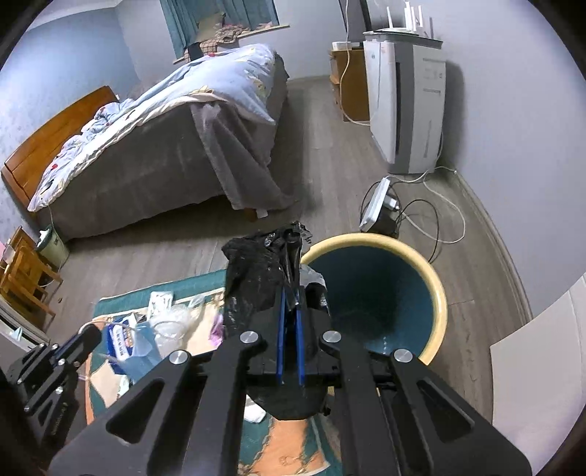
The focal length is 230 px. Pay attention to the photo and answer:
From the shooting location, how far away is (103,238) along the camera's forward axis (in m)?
1.036

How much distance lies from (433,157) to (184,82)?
40.30 inches

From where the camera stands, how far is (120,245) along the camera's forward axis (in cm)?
95.0

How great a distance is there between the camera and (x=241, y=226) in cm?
84.1

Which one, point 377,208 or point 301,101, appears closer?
point 377,208

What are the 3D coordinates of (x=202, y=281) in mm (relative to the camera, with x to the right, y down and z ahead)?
(-167, 79, 401)

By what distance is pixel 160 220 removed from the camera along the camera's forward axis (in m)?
0.989

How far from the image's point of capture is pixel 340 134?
1.196 m

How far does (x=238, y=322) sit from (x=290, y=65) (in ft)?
10.361

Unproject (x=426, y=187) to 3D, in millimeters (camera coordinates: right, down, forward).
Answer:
(561, -213, 785)

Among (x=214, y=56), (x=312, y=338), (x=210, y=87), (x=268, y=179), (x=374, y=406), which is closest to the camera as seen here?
(x=374, y=406)

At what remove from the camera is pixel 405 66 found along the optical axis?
51.8cm

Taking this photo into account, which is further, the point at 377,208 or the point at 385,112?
the point at 385,112

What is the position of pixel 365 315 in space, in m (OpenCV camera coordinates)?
(0.184, 0.187, 0.509)

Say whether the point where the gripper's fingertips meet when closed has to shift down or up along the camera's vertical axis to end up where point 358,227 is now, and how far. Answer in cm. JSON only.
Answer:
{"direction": "up", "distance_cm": 7.5}

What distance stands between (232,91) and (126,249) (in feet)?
2.929

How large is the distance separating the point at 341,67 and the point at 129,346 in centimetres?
155.2

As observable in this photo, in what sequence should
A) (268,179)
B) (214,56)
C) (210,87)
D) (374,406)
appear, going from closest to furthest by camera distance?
(374,406) < (210,87) < (268,179) < (214,56)

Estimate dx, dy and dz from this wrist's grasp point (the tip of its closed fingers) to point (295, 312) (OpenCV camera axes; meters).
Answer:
(0.001, -0.003, -0.028)

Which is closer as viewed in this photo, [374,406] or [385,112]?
[374,406]

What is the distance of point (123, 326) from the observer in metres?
0.316

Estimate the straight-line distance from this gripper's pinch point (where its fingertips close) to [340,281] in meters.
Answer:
0.315

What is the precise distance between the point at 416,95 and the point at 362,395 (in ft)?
2.937

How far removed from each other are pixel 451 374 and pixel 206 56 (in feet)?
7.962

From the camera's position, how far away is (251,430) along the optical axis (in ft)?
0.729

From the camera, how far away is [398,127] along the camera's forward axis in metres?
0.714

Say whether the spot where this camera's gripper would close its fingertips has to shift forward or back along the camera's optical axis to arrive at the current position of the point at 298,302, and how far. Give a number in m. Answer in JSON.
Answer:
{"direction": "back", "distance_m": 0.024}
